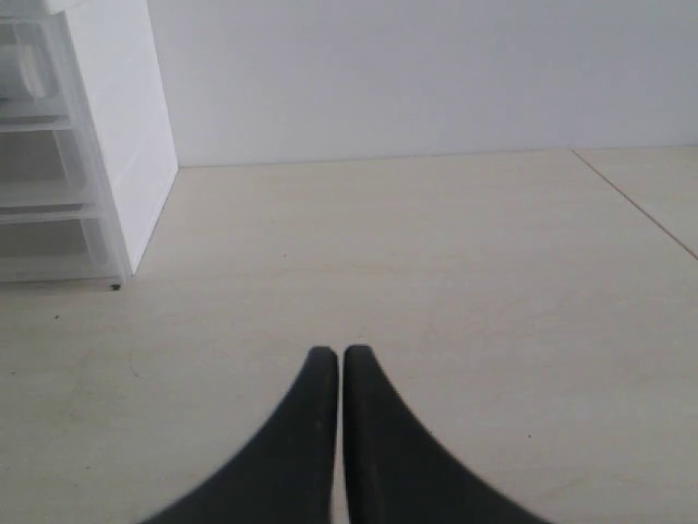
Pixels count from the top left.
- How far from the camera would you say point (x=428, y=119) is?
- 66.9cm
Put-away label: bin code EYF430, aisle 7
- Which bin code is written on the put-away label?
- EYF430
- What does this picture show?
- A mostly bare, pale wooden surface in front of a white wall, with a white shelf unit on the left and two dark gripper fingers pointing in from the bottom.
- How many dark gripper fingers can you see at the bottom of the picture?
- Two
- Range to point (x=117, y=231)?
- 45.2cm
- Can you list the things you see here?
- White shelf unit, pale wooden surface, white wall, dark gripper fingers
